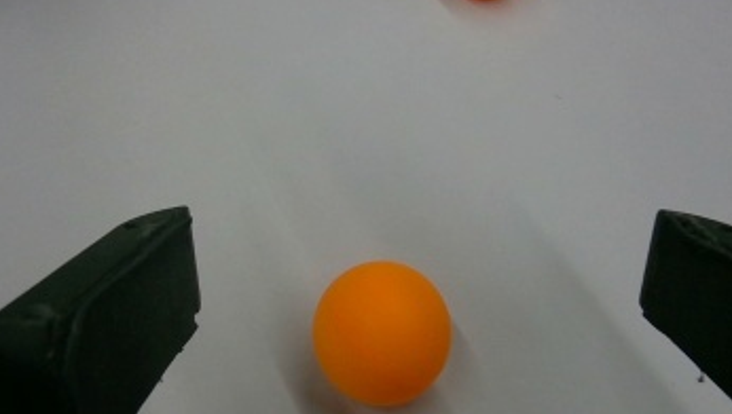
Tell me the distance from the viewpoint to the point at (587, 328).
It's 15.9 cm away.
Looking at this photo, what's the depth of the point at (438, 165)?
That's 18.7 cm.
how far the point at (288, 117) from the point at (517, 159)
roughly 9.8 cm
